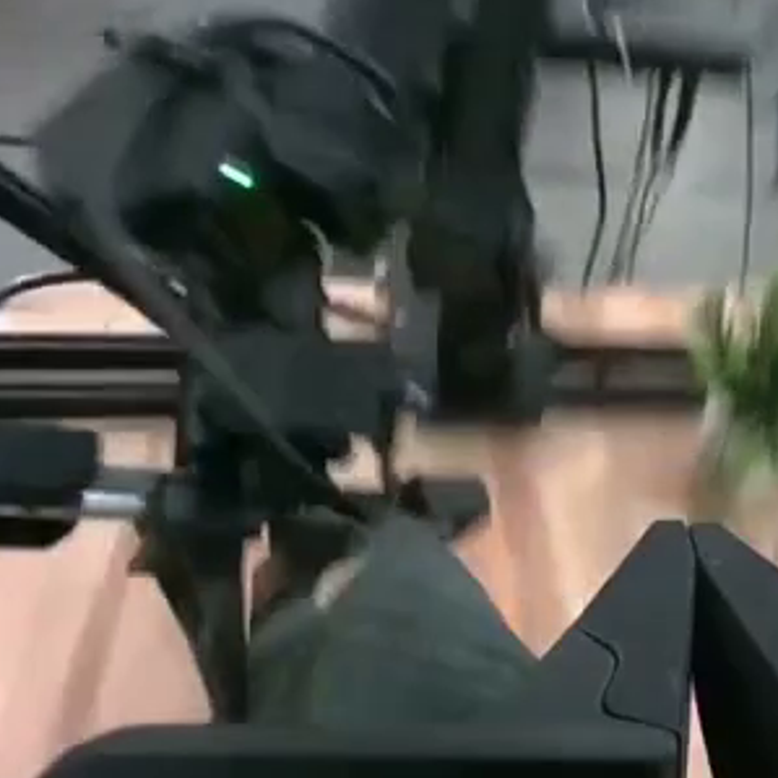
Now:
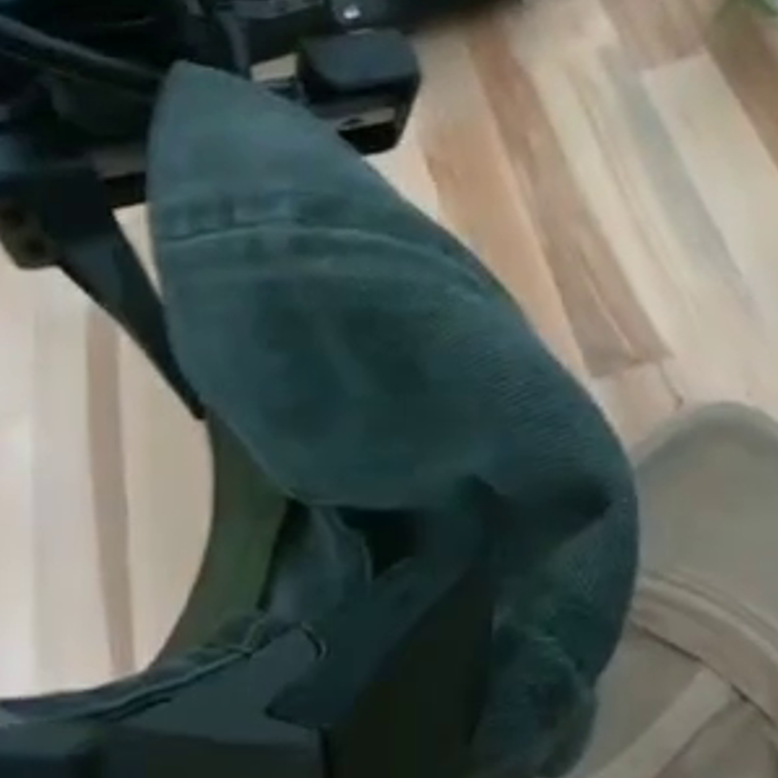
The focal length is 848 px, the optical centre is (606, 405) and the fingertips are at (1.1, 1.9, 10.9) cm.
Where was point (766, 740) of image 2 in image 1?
out of view
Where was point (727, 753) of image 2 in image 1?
out of view
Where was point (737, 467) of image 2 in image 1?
out of view
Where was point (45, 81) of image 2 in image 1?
[246, 462]
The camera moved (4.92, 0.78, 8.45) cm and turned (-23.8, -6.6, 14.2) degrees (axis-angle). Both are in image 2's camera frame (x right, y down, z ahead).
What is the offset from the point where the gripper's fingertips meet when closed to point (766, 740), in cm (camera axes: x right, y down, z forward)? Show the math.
Match in image 1: out of view, so can't triangulate
Estimated depth ~ 32.0 cm
Right of the camera = (x - centre x) * depth / focal length = (766 - 606) * 32.0 / 848 = 6.0 cm
Down from the camera = (y - centre y) * depth / focal length = (740 - 405) * 32.0 / 848 = 12.6 cm
Offset = (right, down, depth) - fingertips = (6.0, 12.6, 32.0) - (1.1, 1.9, 10.9) = (4.9, 10.7, 21.1) cm
Between the fingers? no
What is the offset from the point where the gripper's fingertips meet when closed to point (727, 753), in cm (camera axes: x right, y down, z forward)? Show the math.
Match in image 1: out of view, so can't triangulate
Estimated depth ~ 31.9 cm
Right of the camera = (x - centre x) * depth / focal length = (727 - 606) * 31.9 / 848 = 4.6 cm
Down from the camera = (y - centre y) * depth / focal length = (753 - 405) * 31.9 / 848 = 13.1 cm
Offset = (right, down, depth) - fingertips = (4.6, 13.1, 31.9) - (1.1, 1.9, 10.9) = (3.5, 11.2, 21.0) cm
Between the fingers? no
